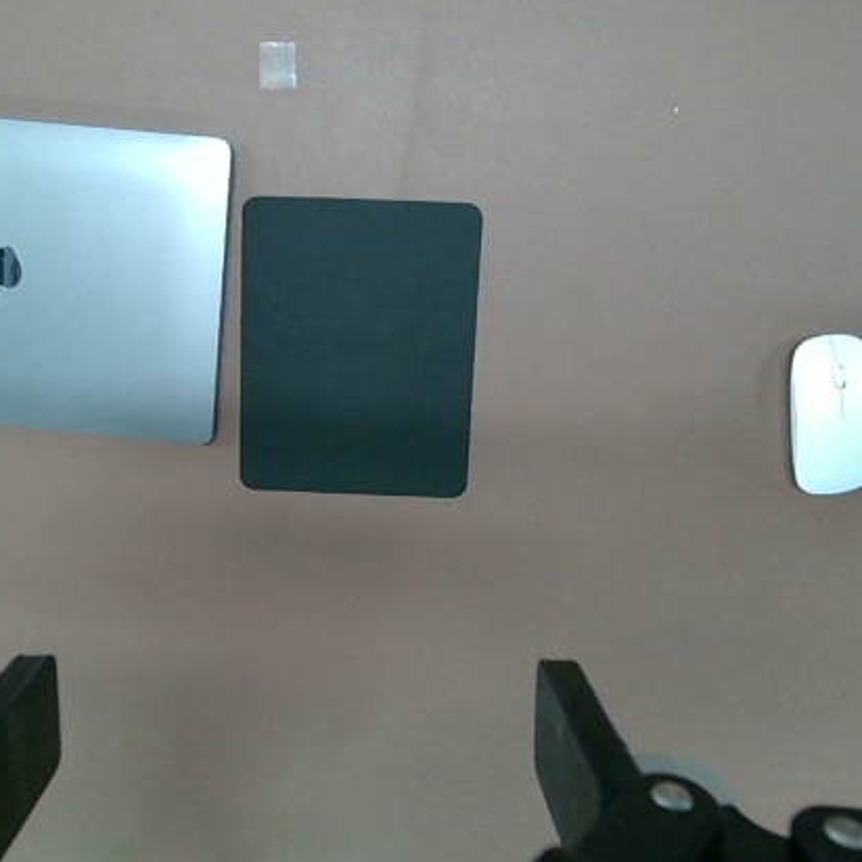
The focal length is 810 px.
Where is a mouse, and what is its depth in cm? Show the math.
Position in the image: (837, 415)
Edges: (836, 335), (836, 492)
Size in the image = 492 − 335 = 157 px
Real size ≈ 10.9 cm
Depth = focal length × real size ÷ size in the image = 810 × 10.9 ÷ 157 = 56.2 cm
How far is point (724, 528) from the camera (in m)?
0.579
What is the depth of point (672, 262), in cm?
55.0
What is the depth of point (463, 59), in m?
0.532
